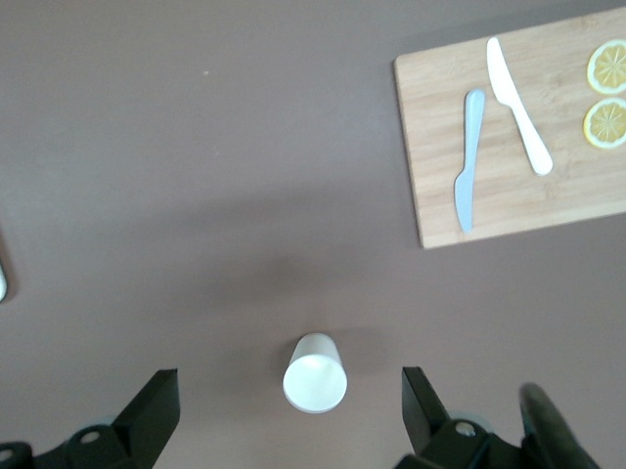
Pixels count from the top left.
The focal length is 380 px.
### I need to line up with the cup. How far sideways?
About 15 mm to the right, I think.

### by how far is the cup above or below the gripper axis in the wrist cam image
I'd say 147 mm down.

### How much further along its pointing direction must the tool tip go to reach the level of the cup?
About 275 mm.

